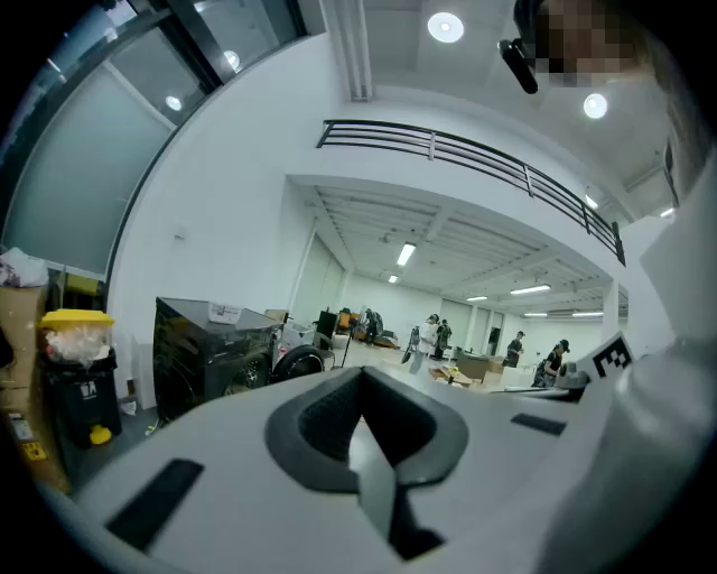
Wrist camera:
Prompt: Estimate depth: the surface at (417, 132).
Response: It's 1.81 m away.

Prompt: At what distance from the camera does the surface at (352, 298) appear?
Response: Depth: 6.32 m.

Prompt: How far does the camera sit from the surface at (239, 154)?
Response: That's 1.05 m.

